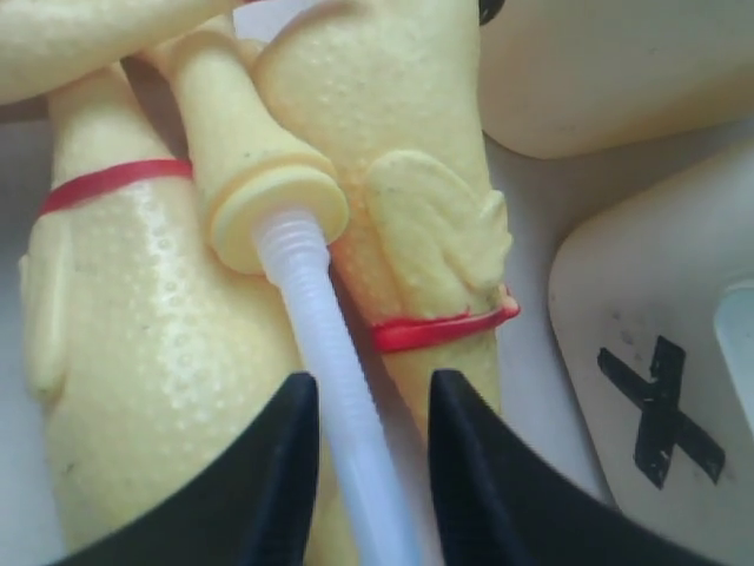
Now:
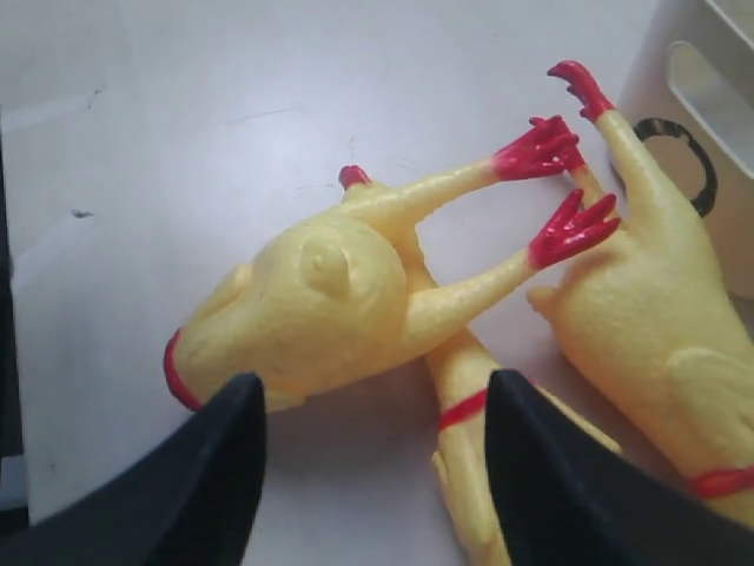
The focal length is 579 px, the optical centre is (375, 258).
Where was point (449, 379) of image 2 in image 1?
[69, 145]
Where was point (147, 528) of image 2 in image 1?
on the gripper
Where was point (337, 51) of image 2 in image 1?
out of view
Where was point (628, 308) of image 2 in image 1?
[344, 78]
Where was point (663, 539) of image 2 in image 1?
on the gripper
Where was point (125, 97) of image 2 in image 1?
out of view
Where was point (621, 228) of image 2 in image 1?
out of view
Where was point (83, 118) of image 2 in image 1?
out of view
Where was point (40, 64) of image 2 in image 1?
out of view
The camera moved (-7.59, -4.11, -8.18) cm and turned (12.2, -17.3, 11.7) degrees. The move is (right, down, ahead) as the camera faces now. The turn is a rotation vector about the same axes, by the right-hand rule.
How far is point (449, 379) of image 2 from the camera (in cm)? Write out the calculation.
In image 1: (69, 145)
Lens distortion: small
Corrected for the turn = (69, 145) rotated by (-12.2, 17.3, -11.7) degrees = (266, 315)
Shift in x = 266 - 449 = -183 px
Pixels from centre = 266 - 375 = -109 px
Depth = (focal length · move right - pixels from centre · move ahead) / shift = (579 · (-7.59) - (-109) · (-8.18)) / (-183) = (-4394.61 - 891.62) / (-183) = -5286.23 / (-183) = 28.9 cm
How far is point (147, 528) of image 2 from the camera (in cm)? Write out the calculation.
In image 1: it moves with the camera, so can't triangulate
Depth by eye ≈ 6.7 cm
